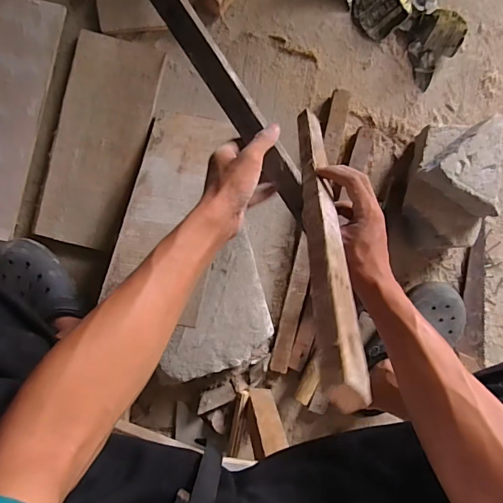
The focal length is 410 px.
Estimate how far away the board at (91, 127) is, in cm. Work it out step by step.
Endpoints: (126, 40), (75, 246)
Actual span ≈ 35.7 cm
Span in the image = √((126 - 75)² + (246 - 40)²) = 212 px
Distance = focal length × actual span / span in the image = 410 × 35.7 / 212 = 69.0 cm
